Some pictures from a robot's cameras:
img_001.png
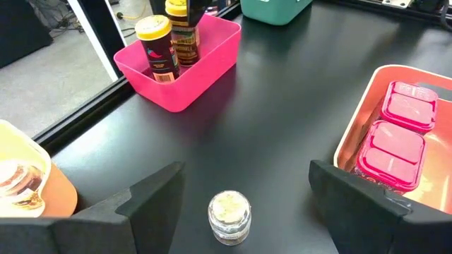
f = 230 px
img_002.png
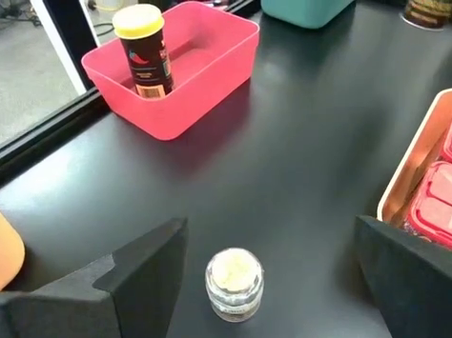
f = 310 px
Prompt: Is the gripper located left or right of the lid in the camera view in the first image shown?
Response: Right.

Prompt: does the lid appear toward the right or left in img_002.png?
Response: Right.

